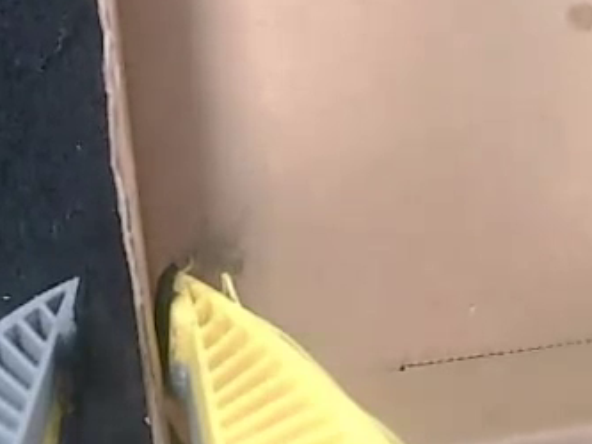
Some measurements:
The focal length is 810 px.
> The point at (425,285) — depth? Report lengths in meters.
0.170 meters.
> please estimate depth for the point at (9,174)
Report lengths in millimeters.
154 millimeters.
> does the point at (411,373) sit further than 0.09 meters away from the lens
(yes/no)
Yes.
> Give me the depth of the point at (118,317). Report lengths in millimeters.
156 millimeters.
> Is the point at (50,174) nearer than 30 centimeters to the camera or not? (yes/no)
Yes.
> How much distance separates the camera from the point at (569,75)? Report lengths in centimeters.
18.1 centimeters.
